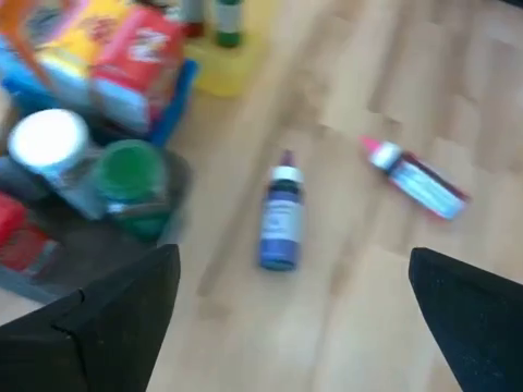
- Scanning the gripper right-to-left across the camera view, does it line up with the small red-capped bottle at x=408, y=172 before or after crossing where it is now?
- before
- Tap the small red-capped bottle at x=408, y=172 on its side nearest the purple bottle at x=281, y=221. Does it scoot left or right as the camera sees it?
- right
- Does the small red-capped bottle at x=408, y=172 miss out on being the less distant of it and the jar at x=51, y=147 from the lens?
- yes
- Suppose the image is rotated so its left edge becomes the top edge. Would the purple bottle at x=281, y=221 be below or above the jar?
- below
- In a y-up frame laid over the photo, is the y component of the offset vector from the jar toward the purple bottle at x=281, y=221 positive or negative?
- negative
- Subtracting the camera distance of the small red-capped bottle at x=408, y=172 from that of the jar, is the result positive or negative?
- negative
